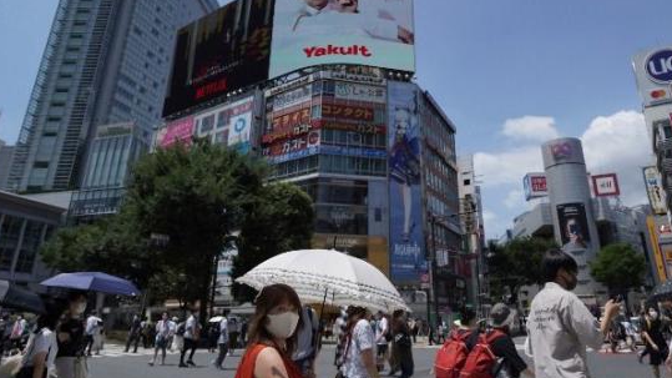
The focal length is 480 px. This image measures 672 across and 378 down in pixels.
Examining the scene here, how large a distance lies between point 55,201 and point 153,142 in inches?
500

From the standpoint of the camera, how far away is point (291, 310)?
7.78 feet

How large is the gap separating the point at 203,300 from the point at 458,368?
2807 centimetres

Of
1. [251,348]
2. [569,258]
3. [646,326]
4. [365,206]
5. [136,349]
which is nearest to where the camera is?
[251,348]

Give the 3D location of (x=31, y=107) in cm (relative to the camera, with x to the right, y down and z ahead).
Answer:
(-4716, -1331, 8393)

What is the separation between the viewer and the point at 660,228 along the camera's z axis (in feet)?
194

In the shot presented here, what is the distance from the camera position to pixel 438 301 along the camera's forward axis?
160 ft

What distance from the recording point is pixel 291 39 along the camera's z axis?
49.7 metres

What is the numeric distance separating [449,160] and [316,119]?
21.7 m

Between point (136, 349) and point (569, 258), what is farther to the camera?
point (136, 349)

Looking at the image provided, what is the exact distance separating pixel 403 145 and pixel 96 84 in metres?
56.6

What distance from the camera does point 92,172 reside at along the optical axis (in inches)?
2763

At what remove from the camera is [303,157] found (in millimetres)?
46812

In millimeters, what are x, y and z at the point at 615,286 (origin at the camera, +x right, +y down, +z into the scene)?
(38995, 13526, 63621)

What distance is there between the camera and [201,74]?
5572 cm

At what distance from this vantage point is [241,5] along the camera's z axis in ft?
181

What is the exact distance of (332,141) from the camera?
46379 mm

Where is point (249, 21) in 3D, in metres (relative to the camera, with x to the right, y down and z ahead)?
(-9.04, -18.39, 53.57)

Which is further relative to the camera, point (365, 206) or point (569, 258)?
point (365, 206)

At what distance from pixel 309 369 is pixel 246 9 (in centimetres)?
5459

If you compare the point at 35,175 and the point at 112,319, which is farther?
the point at 35,175

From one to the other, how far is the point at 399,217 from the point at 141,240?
870 inches

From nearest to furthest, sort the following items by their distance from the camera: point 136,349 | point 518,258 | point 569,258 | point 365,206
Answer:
1. point 569,258
2. point 136,349
3. point 365,206
4. point 518,258
